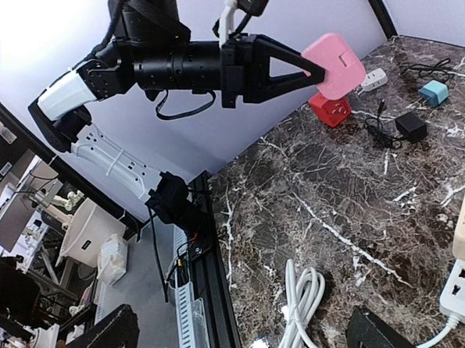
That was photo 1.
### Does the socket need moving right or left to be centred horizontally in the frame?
Left.

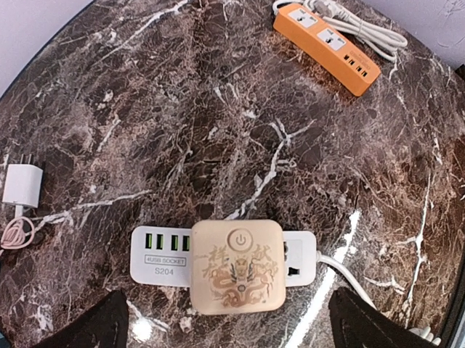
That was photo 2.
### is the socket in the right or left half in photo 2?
Left.

